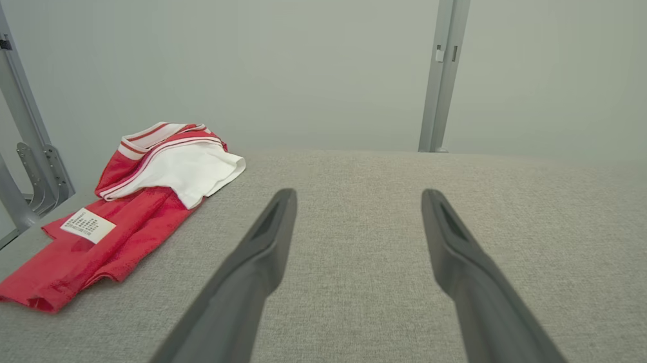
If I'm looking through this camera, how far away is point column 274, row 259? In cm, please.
8.1 cm
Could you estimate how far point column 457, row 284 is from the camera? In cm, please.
7.8 cm
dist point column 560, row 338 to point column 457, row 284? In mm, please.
208 mm
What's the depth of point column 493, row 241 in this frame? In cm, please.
29.3 cm
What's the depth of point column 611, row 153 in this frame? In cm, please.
81.1 cm
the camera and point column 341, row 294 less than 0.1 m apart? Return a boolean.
False
